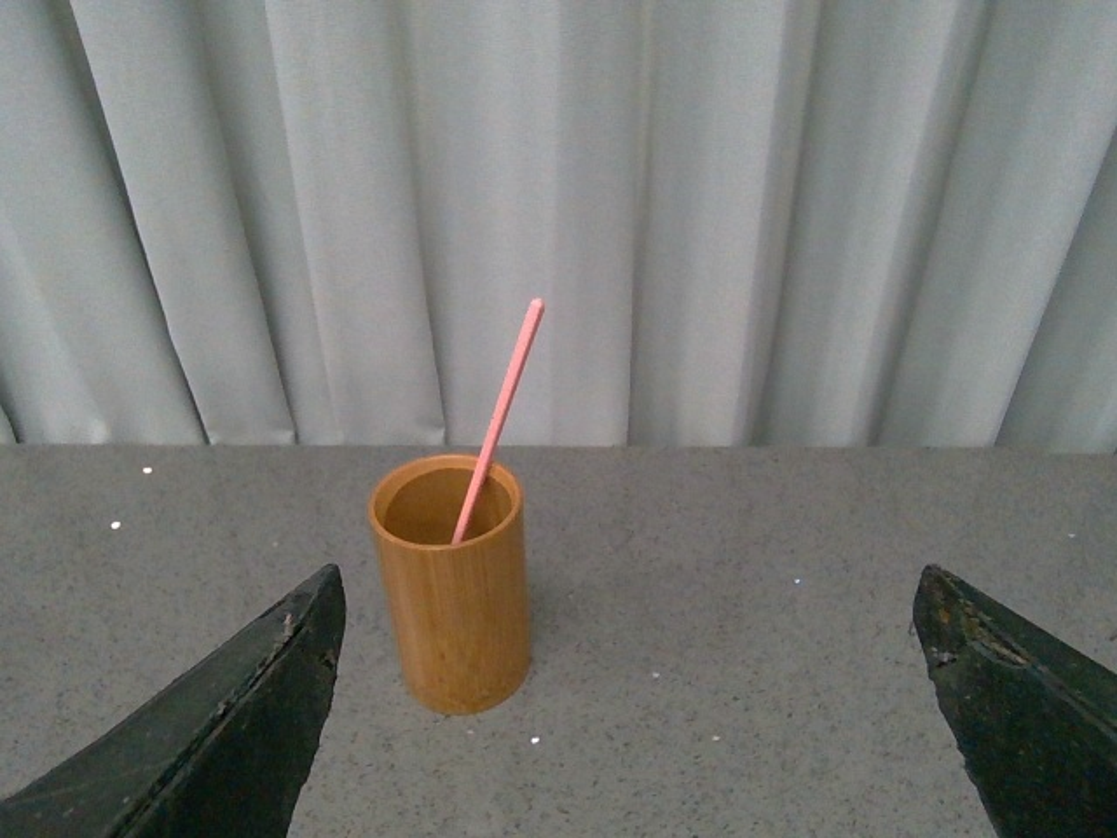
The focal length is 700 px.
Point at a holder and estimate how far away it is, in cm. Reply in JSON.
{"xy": [451, 582], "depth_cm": 34.6}
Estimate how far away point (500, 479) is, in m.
0.388
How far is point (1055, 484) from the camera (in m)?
0.598
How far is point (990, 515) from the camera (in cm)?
55.9
